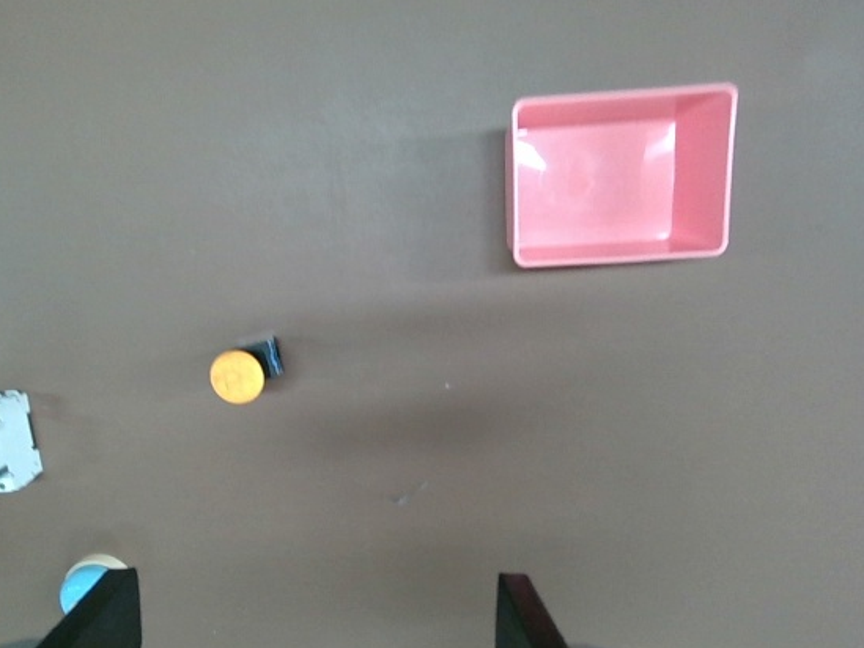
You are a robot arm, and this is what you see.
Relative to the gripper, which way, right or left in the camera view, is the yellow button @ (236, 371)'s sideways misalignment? left
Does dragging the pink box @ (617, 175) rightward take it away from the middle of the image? yes
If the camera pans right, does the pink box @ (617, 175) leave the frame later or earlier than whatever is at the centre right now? later
